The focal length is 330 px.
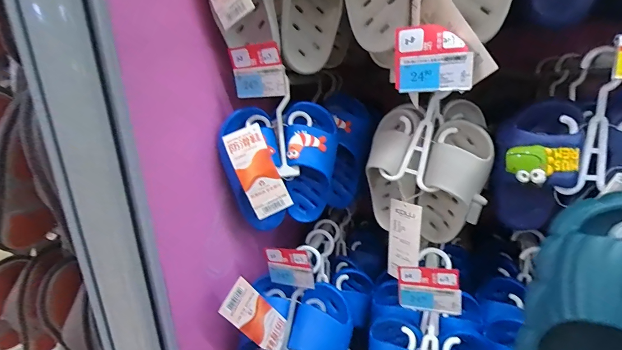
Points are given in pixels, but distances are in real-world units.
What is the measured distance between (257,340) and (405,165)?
35.3cm

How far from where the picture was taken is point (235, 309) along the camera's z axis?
48.5cm

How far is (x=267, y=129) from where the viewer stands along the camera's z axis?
1.719 ft

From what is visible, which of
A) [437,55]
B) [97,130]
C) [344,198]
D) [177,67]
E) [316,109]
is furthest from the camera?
[344,198]

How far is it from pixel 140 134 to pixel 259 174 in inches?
8.79

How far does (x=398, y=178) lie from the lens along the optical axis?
1.711 ft

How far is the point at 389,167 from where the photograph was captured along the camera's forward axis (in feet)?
1.73

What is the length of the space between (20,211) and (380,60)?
60.0 cm

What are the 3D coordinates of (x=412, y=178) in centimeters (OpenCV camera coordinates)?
(16.4, 0.6, 53.3)

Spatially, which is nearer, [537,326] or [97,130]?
[537,326]

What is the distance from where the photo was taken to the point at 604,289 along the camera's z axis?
251 mm

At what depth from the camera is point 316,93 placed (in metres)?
0.64

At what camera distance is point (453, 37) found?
380 millimetres

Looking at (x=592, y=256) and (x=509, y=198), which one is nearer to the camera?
(x=592, y=256)

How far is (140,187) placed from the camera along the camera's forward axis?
419 mm

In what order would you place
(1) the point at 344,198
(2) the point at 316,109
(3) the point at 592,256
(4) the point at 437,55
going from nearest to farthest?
(3) the point at 592,256
(4) the point at 437,55
(2) the point at 316,109
(1) the point at 344,198

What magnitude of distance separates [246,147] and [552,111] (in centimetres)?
42.1

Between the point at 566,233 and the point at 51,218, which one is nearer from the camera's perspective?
the point at 566,233

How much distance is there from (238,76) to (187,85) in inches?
3.84

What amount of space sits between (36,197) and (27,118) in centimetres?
14.5

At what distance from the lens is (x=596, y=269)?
259 millimetres

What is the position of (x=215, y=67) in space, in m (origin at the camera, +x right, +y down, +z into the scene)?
(-0.160, -0.180, 0.554)

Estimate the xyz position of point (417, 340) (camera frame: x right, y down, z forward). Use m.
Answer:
(0.167, 0.258, 0.518)
